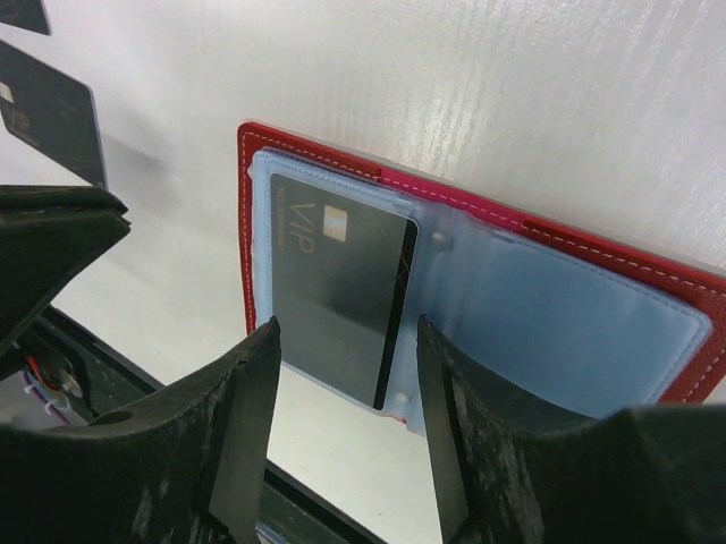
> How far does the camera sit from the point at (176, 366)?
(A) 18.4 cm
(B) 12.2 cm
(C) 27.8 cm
C
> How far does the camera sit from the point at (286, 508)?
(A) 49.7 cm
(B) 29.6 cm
B
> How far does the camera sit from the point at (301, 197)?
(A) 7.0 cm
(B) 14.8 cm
B
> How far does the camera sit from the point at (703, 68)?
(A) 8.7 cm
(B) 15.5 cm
A
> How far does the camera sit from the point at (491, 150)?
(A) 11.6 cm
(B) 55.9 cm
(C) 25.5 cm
A
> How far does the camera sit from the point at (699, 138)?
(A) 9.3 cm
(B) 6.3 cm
A
